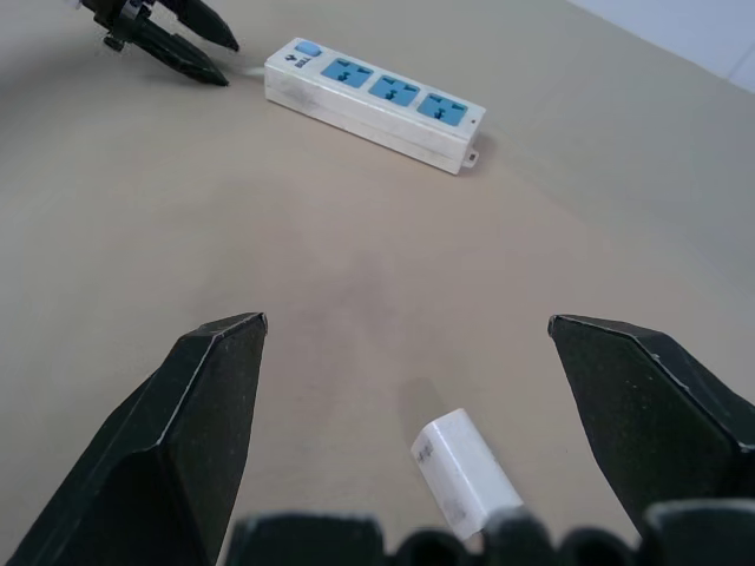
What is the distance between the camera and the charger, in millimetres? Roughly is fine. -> 193 mm
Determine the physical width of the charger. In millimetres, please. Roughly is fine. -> 43 mm
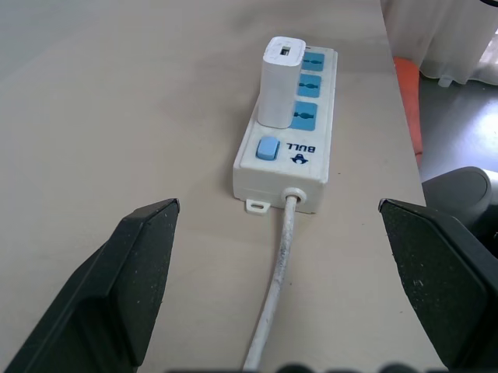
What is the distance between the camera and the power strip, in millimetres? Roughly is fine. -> 195 mm
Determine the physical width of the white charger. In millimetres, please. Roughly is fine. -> 22 mm
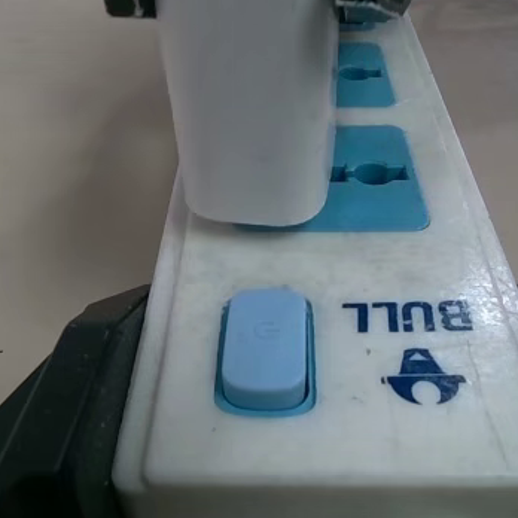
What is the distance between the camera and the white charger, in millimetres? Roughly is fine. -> 76 mm
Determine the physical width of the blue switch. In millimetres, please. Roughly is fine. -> 12 mm
